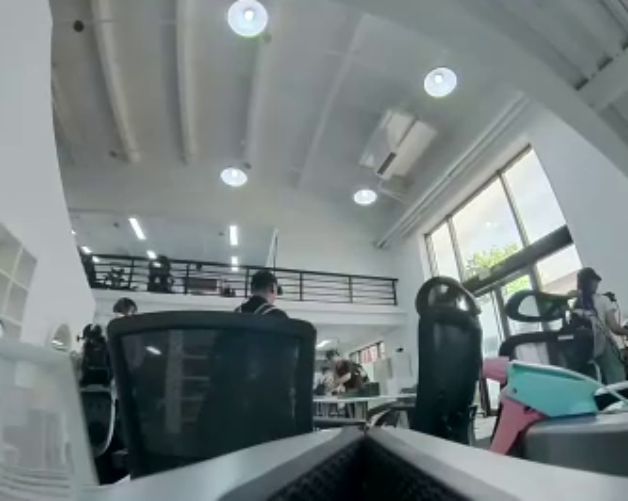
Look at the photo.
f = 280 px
How far is point (289, 78) beyond point (261, 338) as seen from the camera?
3.97 m

Which one's nearer, point (266, 108) or point (300, 202)?
point (266, 108)

Between point (478, 355) and point (261, 338), what's the distance?
0.77 m

What's the camera's distance to point (104, 274)?
5.33 m

Find the depth of point (421, 364).
0.70 m

